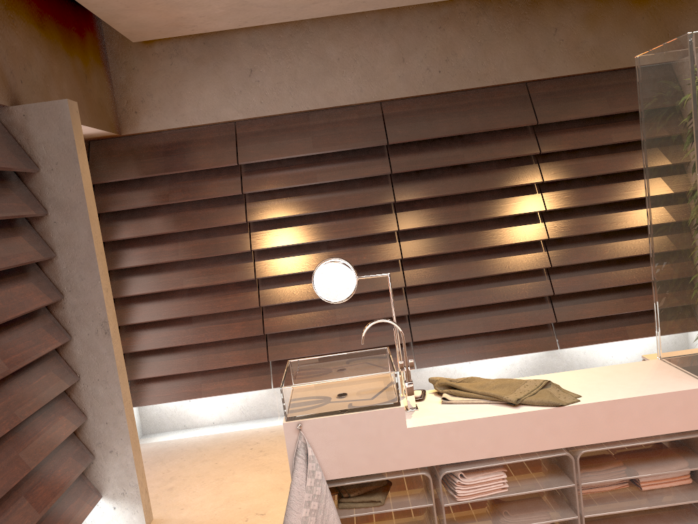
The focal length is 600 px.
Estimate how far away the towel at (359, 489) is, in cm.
231.8
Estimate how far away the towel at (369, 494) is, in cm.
227.5
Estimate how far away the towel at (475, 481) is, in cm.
224.3
